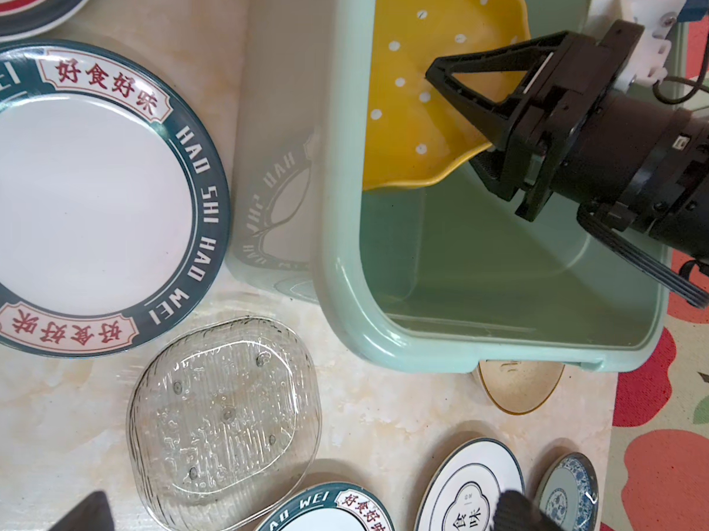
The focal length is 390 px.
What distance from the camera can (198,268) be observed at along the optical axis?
10.77 inches

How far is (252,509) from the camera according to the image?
304 millimetres

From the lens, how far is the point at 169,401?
269mm

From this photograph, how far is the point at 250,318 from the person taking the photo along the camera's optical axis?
0.958ft

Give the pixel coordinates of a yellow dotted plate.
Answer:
[421,62]

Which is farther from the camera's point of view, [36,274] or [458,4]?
[458,4]

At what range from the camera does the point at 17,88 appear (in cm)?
21.5

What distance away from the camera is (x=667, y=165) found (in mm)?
218

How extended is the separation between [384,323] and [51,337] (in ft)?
0.692

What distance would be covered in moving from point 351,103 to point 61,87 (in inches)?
8.23

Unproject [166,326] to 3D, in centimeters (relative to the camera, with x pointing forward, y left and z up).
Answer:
(25.6, 13.1, -3.9)

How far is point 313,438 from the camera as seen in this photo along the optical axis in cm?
33.0

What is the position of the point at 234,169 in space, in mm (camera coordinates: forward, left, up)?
(299, 95, 69)

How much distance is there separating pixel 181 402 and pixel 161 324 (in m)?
0.060

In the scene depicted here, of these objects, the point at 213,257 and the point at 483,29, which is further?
the point at 483,29

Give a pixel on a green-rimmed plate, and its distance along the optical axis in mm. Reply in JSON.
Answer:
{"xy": [61, 196], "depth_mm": 231}

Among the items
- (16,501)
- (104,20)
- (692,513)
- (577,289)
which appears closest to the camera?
(16,501)

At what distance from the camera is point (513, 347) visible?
18.4 cm

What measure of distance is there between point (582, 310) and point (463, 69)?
6.93 inches

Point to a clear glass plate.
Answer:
(223, 421)
